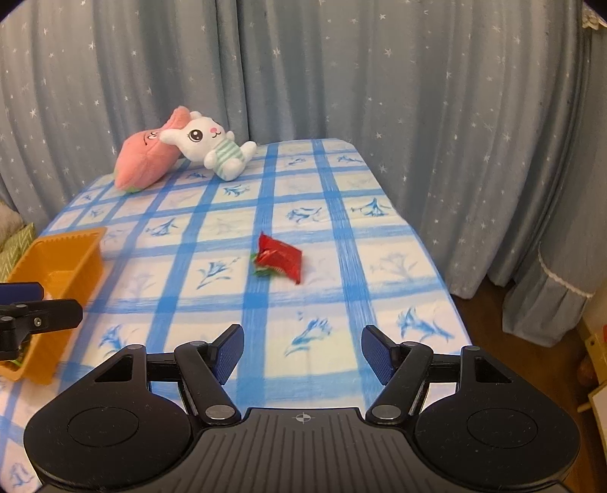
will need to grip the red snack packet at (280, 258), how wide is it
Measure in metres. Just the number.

0.035

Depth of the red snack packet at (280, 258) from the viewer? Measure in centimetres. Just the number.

33.0

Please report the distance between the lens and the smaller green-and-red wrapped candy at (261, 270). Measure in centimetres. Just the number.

34.9

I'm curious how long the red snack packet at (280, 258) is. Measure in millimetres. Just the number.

57

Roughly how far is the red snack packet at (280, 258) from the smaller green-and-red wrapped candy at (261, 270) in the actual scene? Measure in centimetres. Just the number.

3.5

